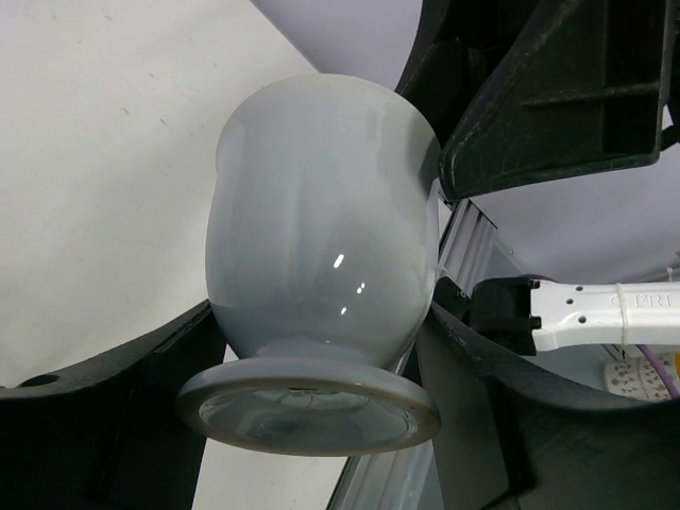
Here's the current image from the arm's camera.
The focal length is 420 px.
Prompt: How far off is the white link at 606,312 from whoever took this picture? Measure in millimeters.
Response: About 398 millimeters

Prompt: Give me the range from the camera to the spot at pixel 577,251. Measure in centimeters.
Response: About 71.1 centimeters

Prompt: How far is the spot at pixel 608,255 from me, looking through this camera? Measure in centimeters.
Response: About 69.2 centimeters

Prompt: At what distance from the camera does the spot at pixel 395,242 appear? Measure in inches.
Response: About 4.4 inches

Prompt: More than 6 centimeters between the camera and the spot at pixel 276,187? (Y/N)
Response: Y

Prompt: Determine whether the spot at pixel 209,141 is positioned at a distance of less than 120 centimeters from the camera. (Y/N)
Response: Y

